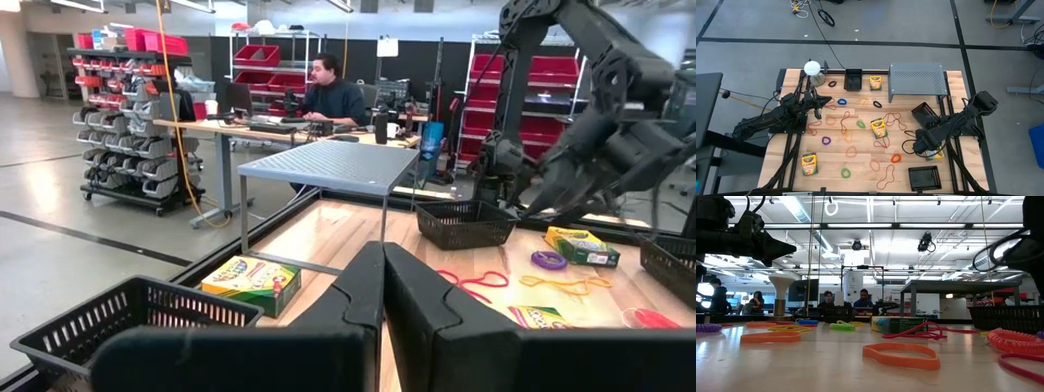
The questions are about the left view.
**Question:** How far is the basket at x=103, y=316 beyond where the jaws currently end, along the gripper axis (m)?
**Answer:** 0.168 m

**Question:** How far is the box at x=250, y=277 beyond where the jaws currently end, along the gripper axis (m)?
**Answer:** 0.267 m

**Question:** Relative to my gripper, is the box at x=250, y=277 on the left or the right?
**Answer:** left

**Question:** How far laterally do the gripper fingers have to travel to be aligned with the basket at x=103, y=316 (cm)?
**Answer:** left by 23.8 cm

